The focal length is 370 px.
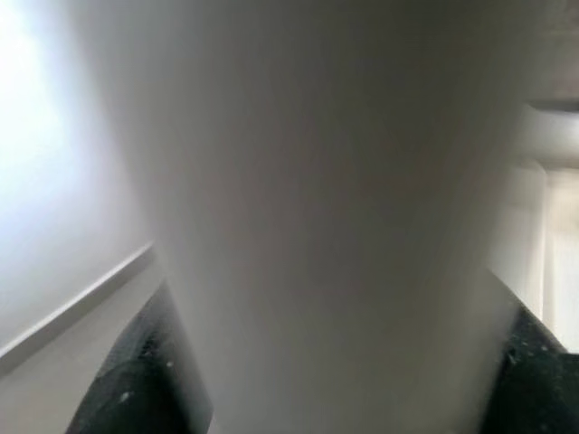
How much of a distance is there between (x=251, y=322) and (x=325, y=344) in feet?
0.04

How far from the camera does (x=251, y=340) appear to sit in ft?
0.20

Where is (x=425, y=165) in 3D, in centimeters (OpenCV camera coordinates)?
(1.9, -0.7, 5.0)

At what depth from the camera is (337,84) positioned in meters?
0.05

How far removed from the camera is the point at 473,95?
81 mm

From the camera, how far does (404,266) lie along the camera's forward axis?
5.3 cm

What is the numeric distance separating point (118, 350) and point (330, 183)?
0.07 meters

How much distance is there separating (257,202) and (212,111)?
0.059 ft

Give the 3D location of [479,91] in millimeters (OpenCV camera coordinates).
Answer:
(46, -30, 87)

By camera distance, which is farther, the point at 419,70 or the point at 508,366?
the point at 508,366

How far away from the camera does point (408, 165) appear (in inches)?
1.98

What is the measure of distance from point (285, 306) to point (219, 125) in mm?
31

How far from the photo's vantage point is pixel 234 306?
61 millimetres

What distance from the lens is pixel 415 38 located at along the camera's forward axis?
1.86 inches

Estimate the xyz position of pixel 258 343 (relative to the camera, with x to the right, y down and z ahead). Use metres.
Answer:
(-0.005, 0.021, 0.061)

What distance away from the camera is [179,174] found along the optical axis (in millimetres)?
66

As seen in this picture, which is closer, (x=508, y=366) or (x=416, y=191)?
(x=416, y=191)

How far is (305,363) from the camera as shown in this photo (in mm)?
73

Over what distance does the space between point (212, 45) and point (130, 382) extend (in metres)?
0.06

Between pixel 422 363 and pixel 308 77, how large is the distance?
55mm
